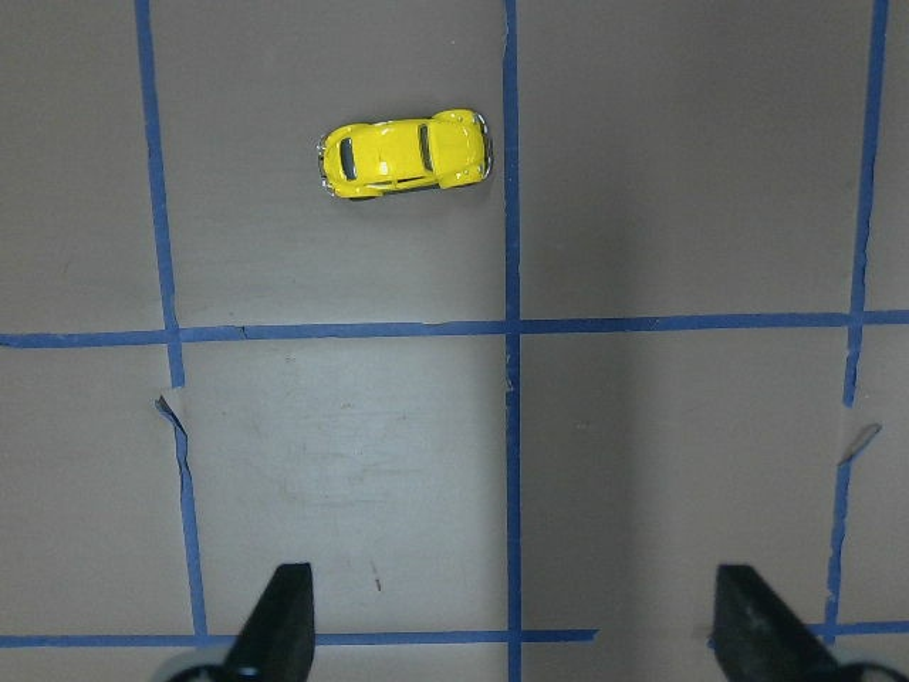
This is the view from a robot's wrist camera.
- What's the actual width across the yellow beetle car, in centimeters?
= 4.2
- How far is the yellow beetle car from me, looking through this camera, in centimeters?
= 41.9
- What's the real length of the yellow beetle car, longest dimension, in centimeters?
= 11.4
